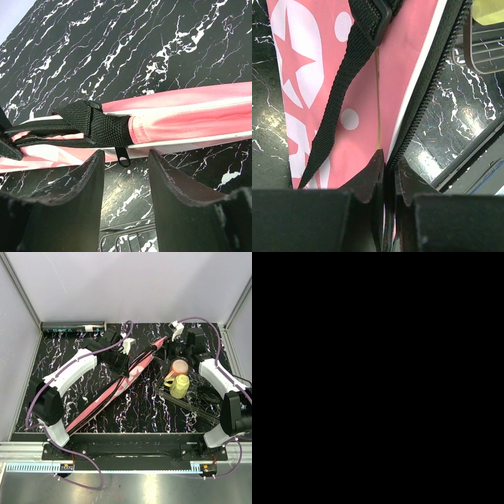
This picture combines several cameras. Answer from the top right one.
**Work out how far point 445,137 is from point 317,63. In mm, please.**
around 244 mm

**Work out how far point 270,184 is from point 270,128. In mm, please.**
around 77 mm

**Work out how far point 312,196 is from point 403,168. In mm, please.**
around 75 mm

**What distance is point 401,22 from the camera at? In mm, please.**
around 93 mm

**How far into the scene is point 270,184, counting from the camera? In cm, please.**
around 28.5 cm

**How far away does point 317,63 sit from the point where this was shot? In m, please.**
around 0.218 m

